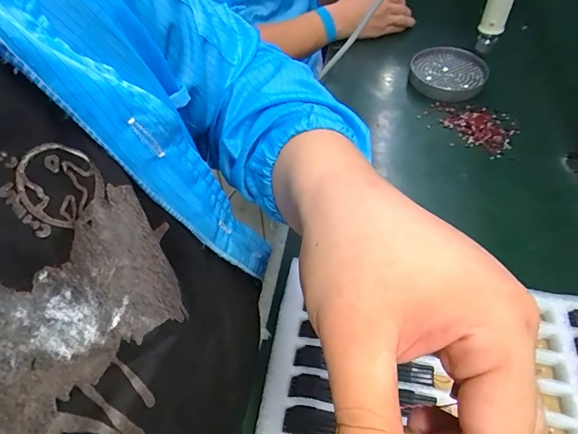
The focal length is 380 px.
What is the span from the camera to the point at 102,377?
19.0 centimetres

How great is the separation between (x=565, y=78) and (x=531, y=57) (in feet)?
0.34

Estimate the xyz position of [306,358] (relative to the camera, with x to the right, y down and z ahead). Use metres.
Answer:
(0.015, 0.123, 0.325)

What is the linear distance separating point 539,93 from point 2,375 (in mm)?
1004

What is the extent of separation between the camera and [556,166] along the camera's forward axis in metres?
0.50

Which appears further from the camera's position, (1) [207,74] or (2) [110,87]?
(1) [207,74]

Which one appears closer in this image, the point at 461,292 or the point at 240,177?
the point at 461,292

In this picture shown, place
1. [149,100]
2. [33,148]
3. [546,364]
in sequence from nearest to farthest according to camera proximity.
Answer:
[33,148], [149,100], [546,364]

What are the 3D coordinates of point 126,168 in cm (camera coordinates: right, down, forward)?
(-7.9, -2.4, 18.4)

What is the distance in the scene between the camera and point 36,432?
0.17 meters

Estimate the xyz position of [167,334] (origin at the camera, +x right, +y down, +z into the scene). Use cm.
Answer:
(-6.6, 6.4, 20.5)

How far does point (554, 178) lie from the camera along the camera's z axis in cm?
48.6

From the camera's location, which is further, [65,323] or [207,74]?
[207,74]

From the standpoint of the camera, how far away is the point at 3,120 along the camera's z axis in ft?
0.49

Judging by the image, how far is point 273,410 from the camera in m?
0.30

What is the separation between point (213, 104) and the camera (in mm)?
299

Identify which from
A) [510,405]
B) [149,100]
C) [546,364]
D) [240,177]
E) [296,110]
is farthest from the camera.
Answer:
[546,364]

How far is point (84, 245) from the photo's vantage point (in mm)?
175

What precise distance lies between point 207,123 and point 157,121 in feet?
0.43

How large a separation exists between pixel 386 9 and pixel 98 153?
2.207 feet

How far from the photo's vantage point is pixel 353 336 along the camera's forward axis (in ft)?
0.43

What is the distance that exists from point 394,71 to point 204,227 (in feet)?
1.70

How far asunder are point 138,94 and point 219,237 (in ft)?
0.42
